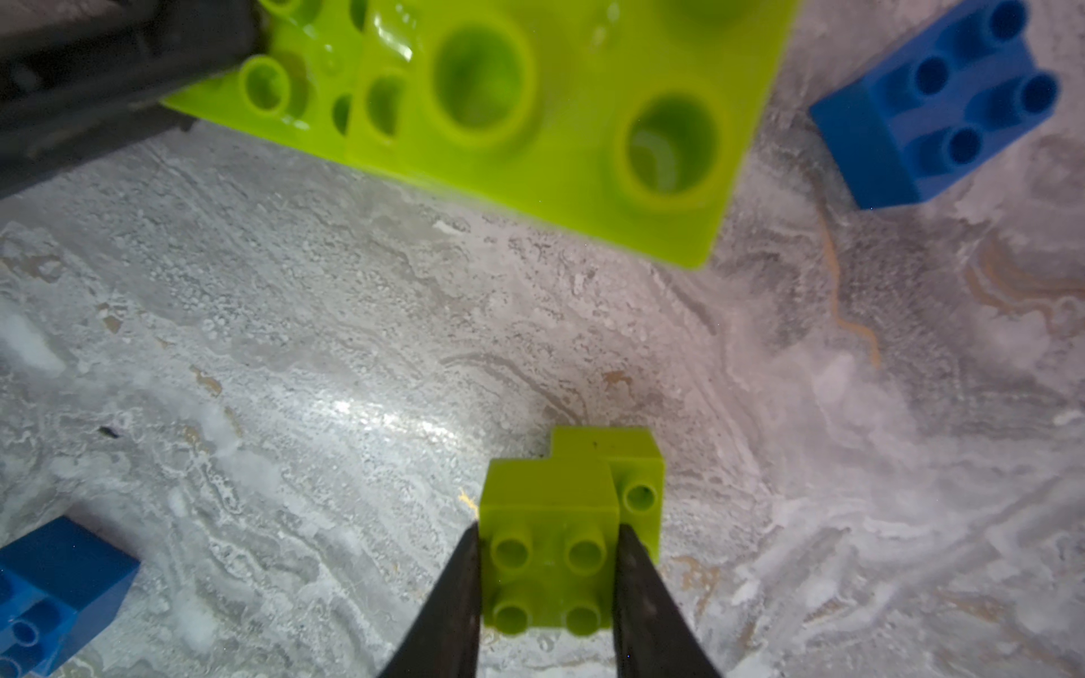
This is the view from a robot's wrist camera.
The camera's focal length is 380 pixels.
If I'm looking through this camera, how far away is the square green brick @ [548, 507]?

8.5cm.

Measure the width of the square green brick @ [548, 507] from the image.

3.0cm.

